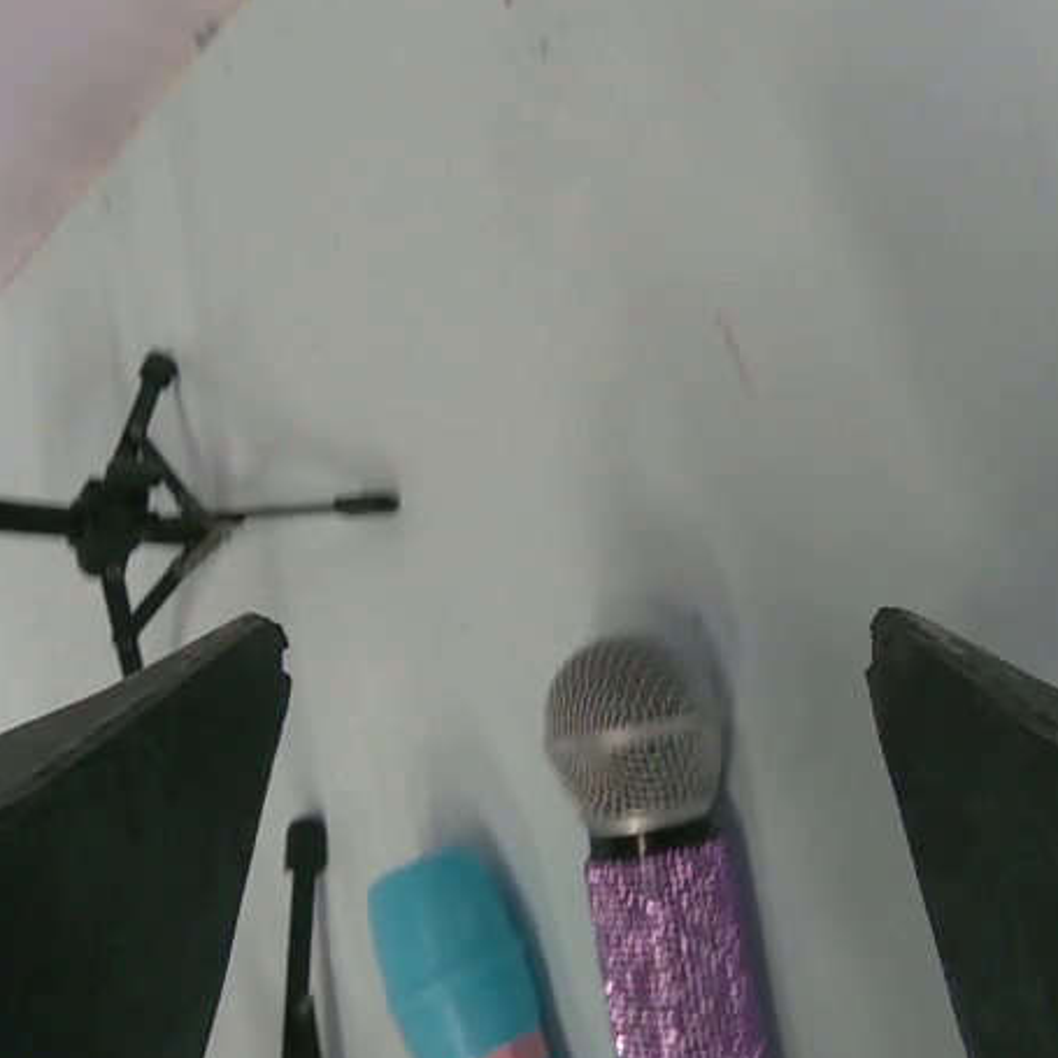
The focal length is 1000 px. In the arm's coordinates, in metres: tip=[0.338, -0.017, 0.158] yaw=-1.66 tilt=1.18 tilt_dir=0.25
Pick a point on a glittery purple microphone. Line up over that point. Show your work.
Glittery purple microphone: pixel (631, 710)
Where the gripper would land: (929, 657)
Offset right in the picture ≈ -0.063 m
Offset up in the picture ≈ -0.013 m
Picture right, in the arm's axes = (cos(yaw), sin(yaw)) = (cos(-1.66), sin(-1.66)) = (-0.089, -0.996)
Picture up, in the arm's axes = (-sin(yaw), cos(yaw)) = (0.996, -0.089)
Move = offset right × picture right + offset up × picture up = -0.063 × (-0.089, -0.996) + (-0.013) × (0.996, -0.089) = (-0.007, 0.064) m
New position = tip + move = (0.338, -0.017) + (-0.007, 0.064) = (0.331, 0.047) m
Distance to move = √((-0.007)² + 0.064²) = 0.064 m
Lined up to begin with (within 0.02 m)? 0.064 ≥ 0.02, so no
